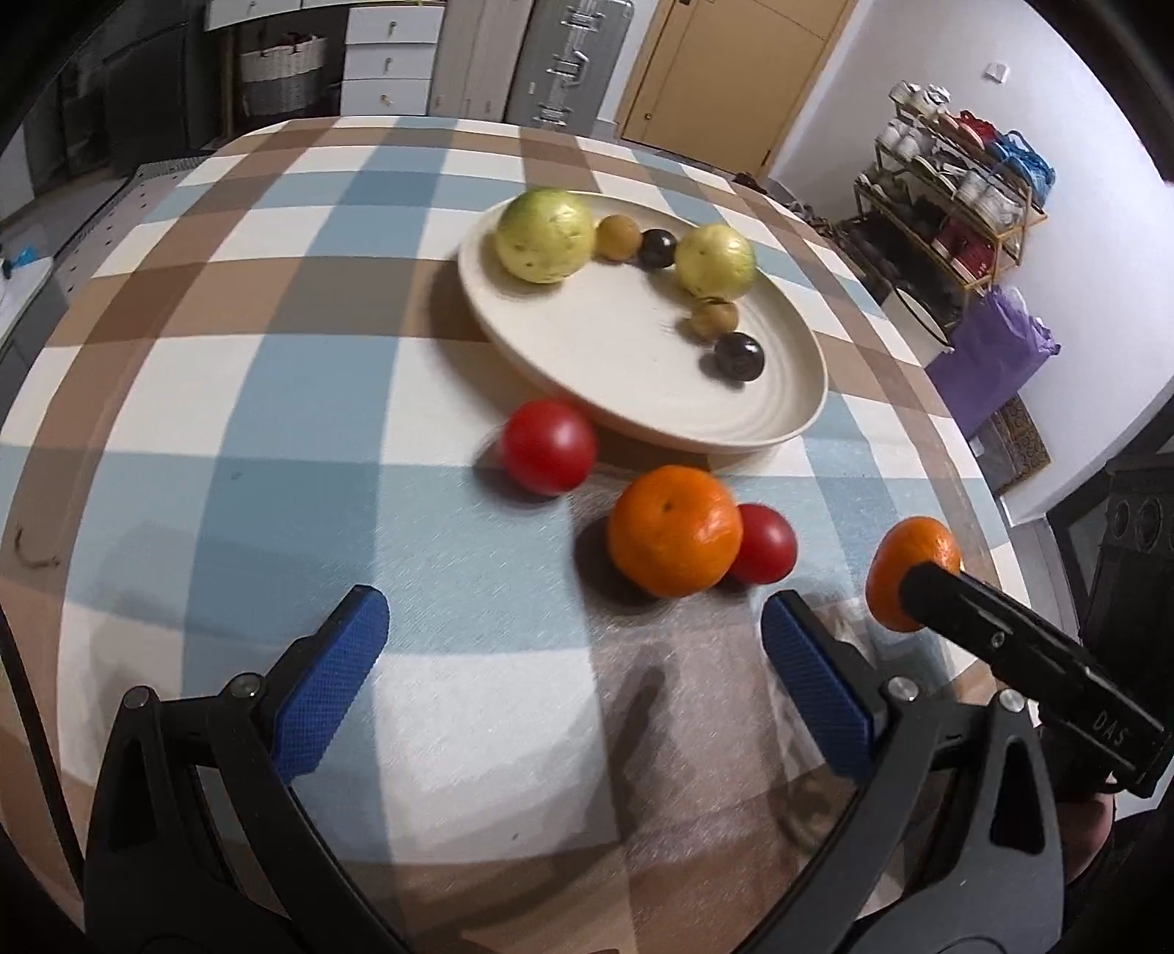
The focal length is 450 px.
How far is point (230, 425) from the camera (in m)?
0.134
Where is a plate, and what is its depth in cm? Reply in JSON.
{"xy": [596, 339], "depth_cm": 20.8}
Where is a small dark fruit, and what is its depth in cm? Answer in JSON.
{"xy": [739, 359], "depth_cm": 20.4}
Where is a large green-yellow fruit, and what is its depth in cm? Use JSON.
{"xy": [544, 236], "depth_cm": 18.4}
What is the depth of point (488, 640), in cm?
12.5
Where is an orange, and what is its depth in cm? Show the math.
Pixel: (674, 528)
Endpoints: (638, 585), (713, 476)
Size in the image = sqrt((713 - 638)^2 + (585 - 476)^2) = 132 px
Actual size: about 4.0 cm
Depth = focal length * actual size / size in the image = 450 * 4.0 / 132 = 13.6 cm
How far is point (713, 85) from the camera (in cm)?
160.5
